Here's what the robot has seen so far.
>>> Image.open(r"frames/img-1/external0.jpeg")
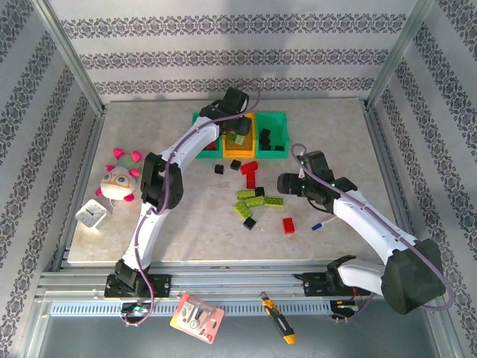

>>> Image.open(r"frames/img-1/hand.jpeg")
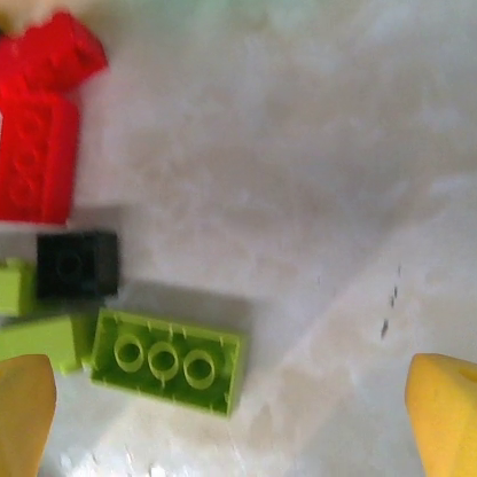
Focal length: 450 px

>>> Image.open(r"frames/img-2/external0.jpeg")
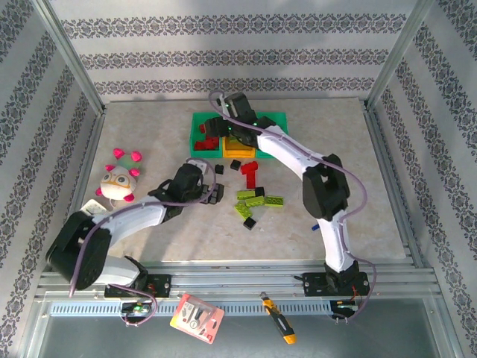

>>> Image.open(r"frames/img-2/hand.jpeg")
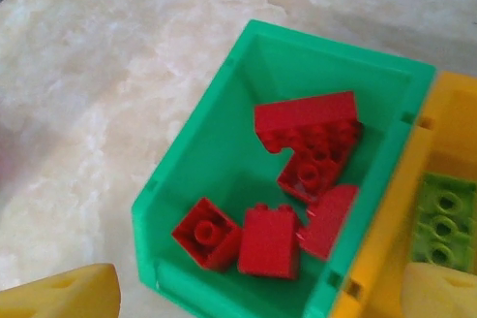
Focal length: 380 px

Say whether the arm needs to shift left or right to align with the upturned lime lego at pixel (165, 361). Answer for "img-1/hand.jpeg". left
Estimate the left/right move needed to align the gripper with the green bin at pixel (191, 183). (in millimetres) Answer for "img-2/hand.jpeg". left: 42
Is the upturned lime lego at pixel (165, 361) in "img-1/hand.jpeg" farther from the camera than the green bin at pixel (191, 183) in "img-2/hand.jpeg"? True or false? False
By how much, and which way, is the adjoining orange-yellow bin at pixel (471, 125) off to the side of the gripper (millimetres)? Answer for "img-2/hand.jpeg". right: 120
